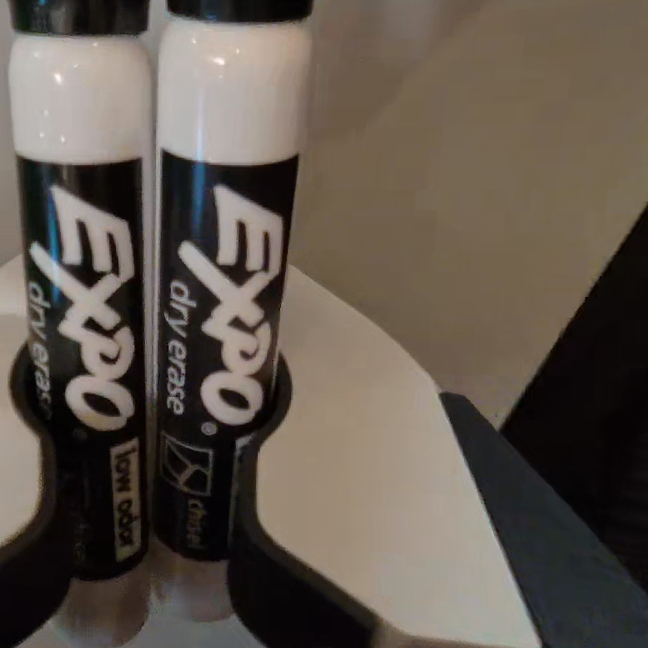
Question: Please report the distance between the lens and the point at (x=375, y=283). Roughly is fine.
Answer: 0.20 meters

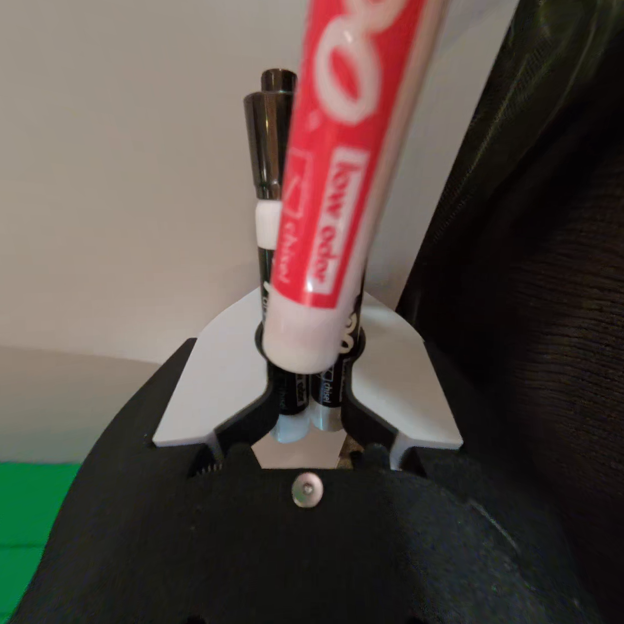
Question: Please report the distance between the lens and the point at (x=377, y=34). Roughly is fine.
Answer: 0.03 meters

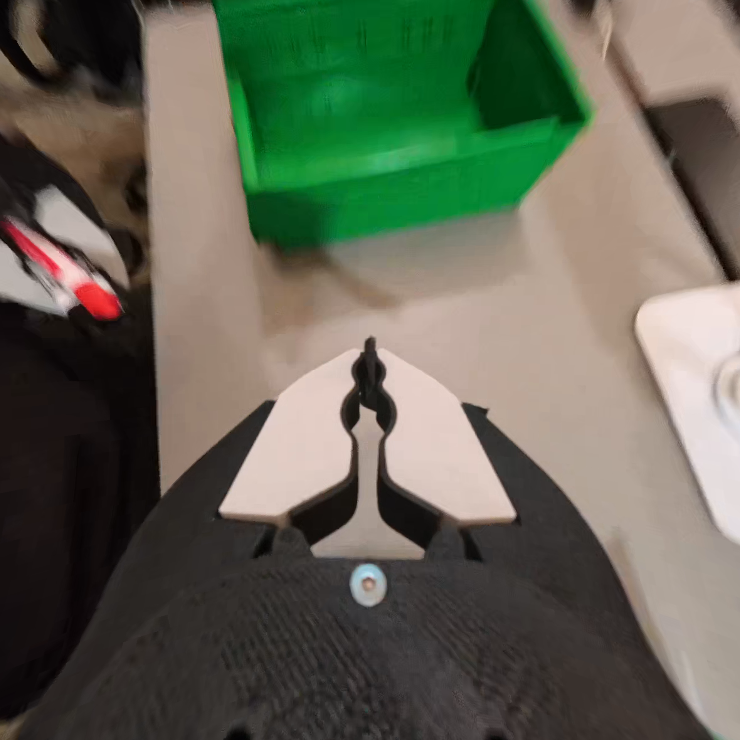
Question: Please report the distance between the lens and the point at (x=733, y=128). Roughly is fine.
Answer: 0.37 meters

